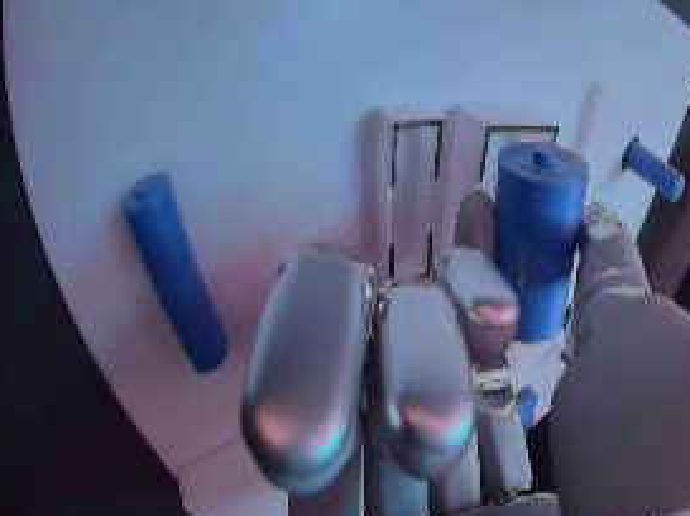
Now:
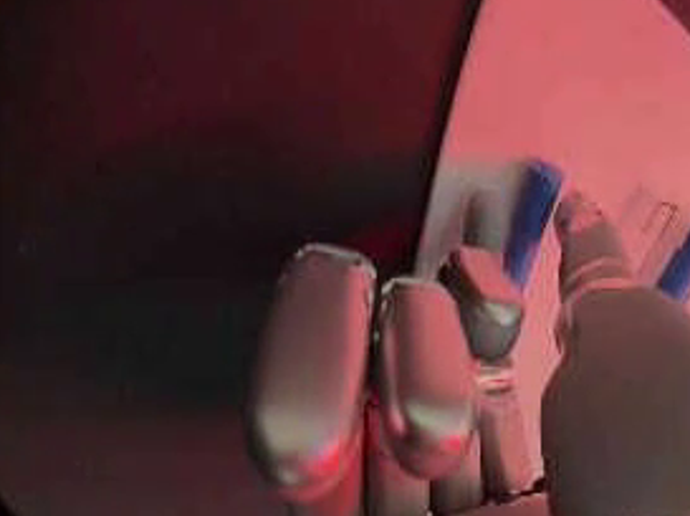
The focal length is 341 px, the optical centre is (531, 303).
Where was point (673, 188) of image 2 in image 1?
[446, 95]
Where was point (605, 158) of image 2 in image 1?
[272, 110]
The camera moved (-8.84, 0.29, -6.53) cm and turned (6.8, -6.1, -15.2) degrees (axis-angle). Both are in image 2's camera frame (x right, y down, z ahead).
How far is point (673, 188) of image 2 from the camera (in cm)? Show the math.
Same point in image 1: (446, 95)
Lens distortion: too large to triangulate
Depth ~ 19.0 cm
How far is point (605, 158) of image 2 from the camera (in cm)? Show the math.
Same point in image 1: (272, 110)
Lens distortion: too large to triangulate
Depth ~ 15.4 cm
